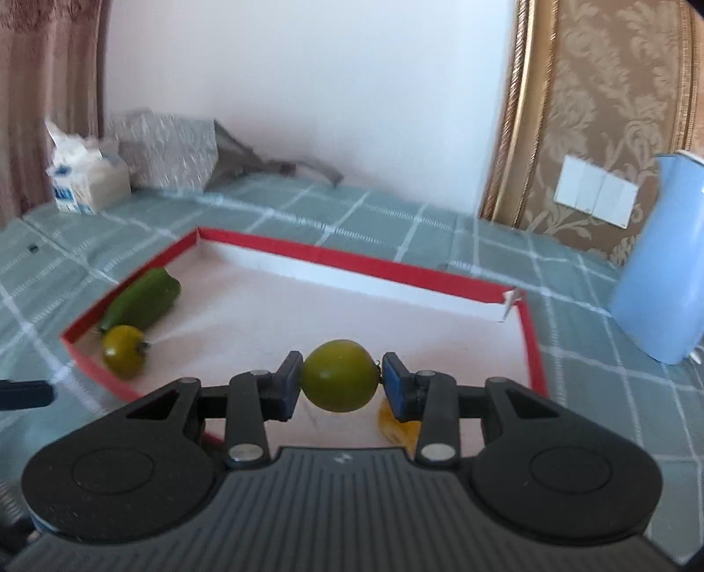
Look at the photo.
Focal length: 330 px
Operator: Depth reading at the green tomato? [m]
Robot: roughly 0.12 metres
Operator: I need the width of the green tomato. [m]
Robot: roughly 0.03 metres
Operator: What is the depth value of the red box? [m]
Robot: roughly 0.20 metres
